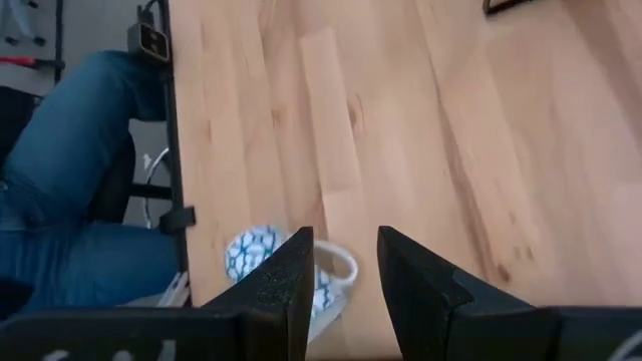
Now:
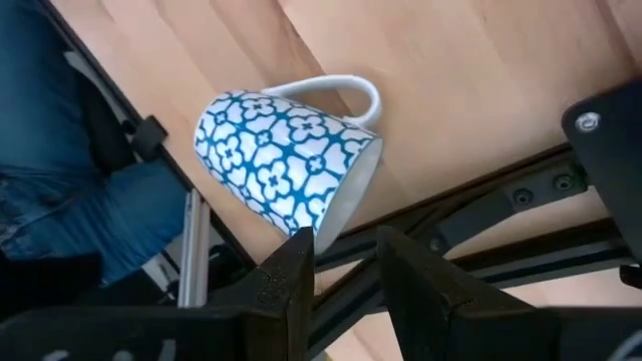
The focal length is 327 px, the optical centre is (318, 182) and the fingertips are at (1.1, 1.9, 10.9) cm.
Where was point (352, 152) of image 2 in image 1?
[329, 300]
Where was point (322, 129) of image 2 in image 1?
[318, 276]
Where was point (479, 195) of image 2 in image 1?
out of view
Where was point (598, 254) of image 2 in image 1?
out of view
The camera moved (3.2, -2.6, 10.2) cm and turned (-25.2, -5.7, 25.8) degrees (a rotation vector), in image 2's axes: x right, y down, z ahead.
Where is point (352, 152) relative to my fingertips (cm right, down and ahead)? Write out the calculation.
In image 1: (329, 300)
Lens distortion: small
With the camera's turn undone = (329, 300) rotated by (25.2, 5.7, -25.8) degrees = (377, 133)
Disparity in x = 377 - 352 = 25 px
Pixels from centre = 377 - 318 = 59 px
Depth = (focal length * move right - pixels from centre * move ahead) / disparity = (327 * 3.2 - 59 * 10.2) / 25 = (1046.4 - 601.8) / 25 = 444.6 / 25 = 17.8 cm
Right of the camera = (x - centre x) * depth / focal length = (352 - 318) * 17.8 / 327 = 1.9 cm
Down from the camera = (y - centre y) * depth / focal length = (152 - 182) * 17.8 / 327 = -1.6 cm
From the fingertips = (right, down, depth) - fingertips = (1.9, -1.6, 17.8) - (1.1, 1.9, 10.9) = (0.8, -3.5, 6.9) cm
If I closed now, would that point be between the fingertips? no
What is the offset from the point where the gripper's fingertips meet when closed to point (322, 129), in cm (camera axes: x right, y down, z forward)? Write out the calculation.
In image 1: (318, 276)
Lens distortion: small
With the camera's turn undone = (318, 276) rotated by (25.2, 5.7, -25.8) degrees = (358, 118)
Disparity in x = 358 - 322 = 36 px
Pixels from centre = 358 - 318 = 40 px
Depth = (focal length * move right - pixels from centre * move ahead) / disparity = (327 * 3.2 - 40 * 10.2) / 36 = (1046.4 - 408) / 36 = 638.4 / 36 = 17.7 cm
Right of the camera = (x - centre x) * depth / focal length = (322 - 318) * 17.7 / 327 = 0.2 cm
Down from the camera = (y - centre y) * depth / focal length = (129 - 182) * 17.7 / 327 = -2.9 cm
From the fingertips = (right, down, depth) - fingertips = (0.2, -2.9, 17.7) - (1.1, 1.9, 10.9) = (-0.9, -4.8, 6.8) cm
If I closed now, would that point be between the fingertips? no
